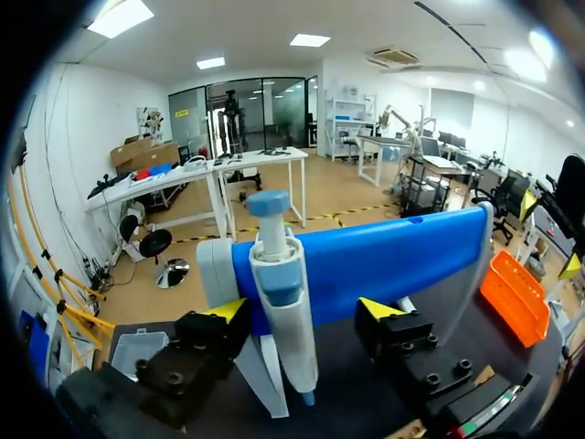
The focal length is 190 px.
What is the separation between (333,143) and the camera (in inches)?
159.38

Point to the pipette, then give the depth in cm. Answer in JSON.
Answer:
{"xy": [274, 275], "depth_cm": 8.5}

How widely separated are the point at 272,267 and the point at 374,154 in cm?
490.7

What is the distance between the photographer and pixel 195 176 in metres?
1.334

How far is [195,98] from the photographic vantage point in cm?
385.5

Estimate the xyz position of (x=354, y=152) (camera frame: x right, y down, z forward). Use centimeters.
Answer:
(123.4, -178.9, 418.8)

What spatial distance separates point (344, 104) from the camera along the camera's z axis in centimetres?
391.4

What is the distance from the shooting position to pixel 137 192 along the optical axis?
3.844 ft

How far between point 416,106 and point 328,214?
515.6 cm

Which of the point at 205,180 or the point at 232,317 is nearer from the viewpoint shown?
the point at 232,317

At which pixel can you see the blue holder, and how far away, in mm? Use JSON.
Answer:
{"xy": [392, 261], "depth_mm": 129}

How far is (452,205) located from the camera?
2387mm

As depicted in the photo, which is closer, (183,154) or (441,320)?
(441,320)

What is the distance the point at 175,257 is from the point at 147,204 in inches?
53.34

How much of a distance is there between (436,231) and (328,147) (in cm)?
481.7

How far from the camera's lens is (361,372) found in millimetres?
250

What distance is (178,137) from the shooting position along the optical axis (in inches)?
167.91

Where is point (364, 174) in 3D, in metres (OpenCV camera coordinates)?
(1.188, -1.029, 3.444)

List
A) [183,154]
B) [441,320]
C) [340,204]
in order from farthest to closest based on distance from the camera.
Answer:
[183,154]
[340,204]
[441,320]
